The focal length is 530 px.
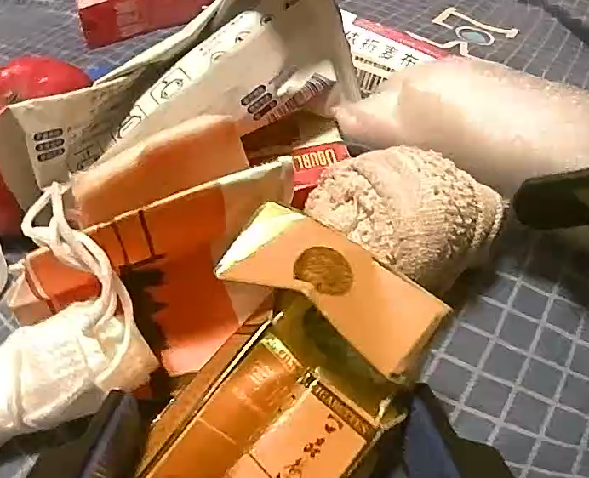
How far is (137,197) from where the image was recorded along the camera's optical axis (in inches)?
4.99

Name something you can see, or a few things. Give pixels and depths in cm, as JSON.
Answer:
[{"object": "beige sock", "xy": [410, 206], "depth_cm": 13.1}, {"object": "blue checked bedspread", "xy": [563, 392], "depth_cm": 13.9}, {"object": "white sock", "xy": [10, 392], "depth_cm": 11.7}]

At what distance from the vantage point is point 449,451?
0.086m

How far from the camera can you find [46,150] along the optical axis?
15.3cm

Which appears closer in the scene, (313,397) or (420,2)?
(313,397)

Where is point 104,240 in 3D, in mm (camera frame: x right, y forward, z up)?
(-47, 123, 0)

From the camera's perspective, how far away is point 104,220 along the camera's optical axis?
12.4cm

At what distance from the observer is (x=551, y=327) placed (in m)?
0.154

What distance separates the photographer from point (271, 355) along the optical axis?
0.109 meters

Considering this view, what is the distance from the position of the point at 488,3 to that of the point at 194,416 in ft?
1.233

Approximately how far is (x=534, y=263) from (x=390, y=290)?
0.096 meters

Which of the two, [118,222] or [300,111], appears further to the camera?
[300,111]

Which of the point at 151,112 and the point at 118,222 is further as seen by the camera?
the point at 151,112

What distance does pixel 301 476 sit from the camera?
9.9 cm

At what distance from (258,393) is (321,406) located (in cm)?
1.4

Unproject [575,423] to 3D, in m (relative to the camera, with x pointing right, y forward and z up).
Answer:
(0.084, 0.132, -0.053)

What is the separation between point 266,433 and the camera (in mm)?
105

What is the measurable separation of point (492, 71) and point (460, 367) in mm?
98
